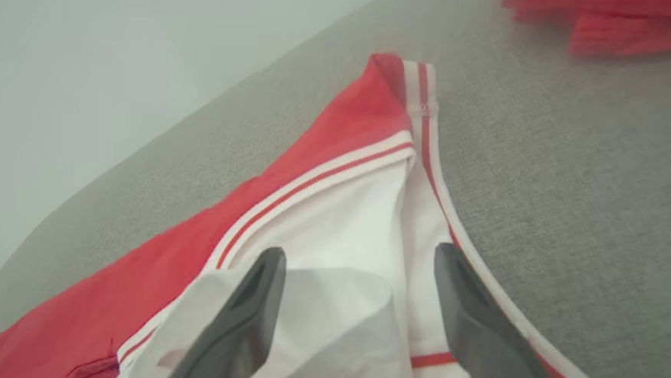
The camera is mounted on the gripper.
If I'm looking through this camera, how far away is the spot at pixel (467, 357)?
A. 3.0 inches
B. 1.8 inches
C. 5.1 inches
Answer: A
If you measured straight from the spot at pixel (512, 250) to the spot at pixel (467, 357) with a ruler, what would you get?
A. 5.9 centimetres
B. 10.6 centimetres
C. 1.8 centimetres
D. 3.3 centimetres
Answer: A
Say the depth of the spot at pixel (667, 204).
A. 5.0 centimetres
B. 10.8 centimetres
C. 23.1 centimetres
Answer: B
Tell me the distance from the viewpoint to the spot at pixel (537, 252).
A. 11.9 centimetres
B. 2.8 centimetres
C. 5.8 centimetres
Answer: A
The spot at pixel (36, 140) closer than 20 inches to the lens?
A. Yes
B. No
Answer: B
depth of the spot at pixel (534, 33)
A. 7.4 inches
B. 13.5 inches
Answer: A
